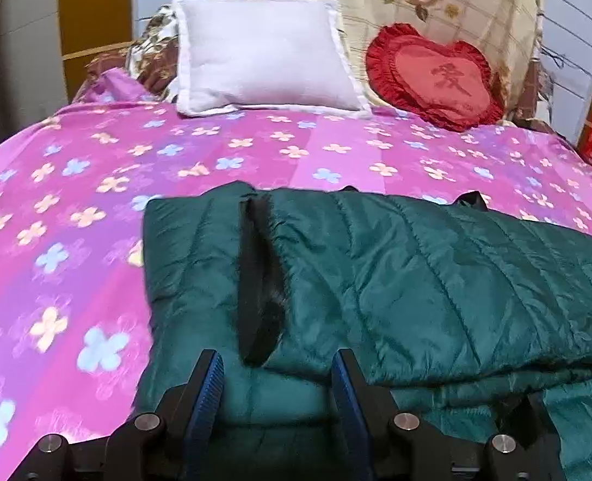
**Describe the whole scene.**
A dark green quilted garment with black trim lies on a bed covered by a bright floral sheet. Behind it are a pale pillow, a red cushion and some patterned fabric. Dark gripper fingers reach in from the bottom edge of the photo.

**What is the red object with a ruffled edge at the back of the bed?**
A heart-shaped cushion

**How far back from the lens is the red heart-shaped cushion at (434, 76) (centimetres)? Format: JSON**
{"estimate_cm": 82.8}

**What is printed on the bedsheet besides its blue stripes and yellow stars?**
The bedsheet has no blue stripes or yellow stars; it is pink and purple with small flowers.

